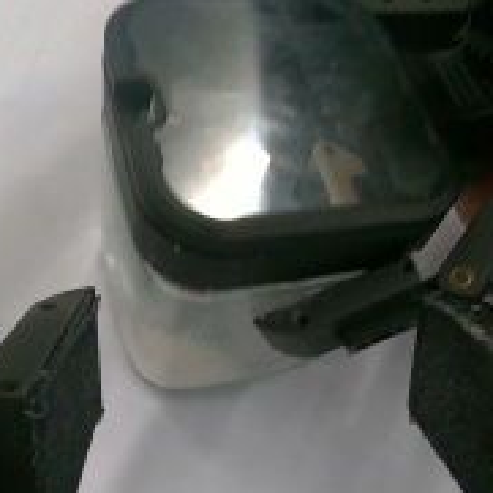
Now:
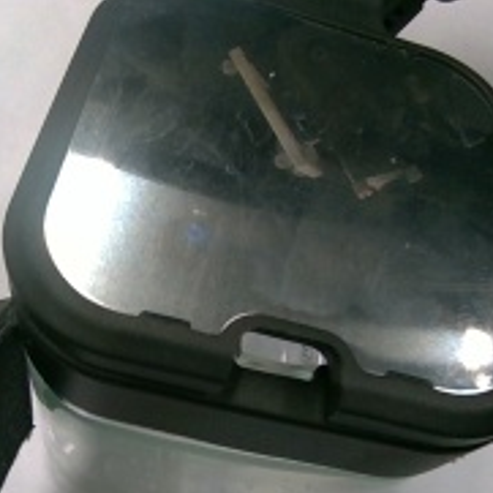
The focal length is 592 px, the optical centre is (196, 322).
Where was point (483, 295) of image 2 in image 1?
[415, 154]
